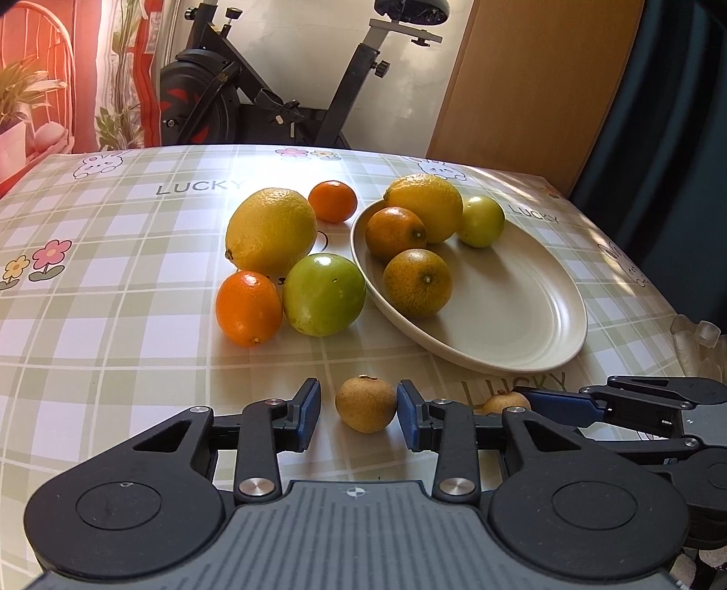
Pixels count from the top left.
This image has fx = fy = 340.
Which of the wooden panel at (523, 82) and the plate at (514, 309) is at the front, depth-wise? plate
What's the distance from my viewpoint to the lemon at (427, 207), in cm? 23.8
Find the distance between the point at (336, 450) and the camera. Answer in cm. 14.9
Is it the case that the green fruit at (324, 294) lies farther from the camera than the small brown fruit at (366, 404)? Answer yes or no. yes
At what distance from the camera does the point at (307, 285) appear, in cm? 17.0
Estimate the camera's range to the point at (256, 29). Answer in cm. 91.2
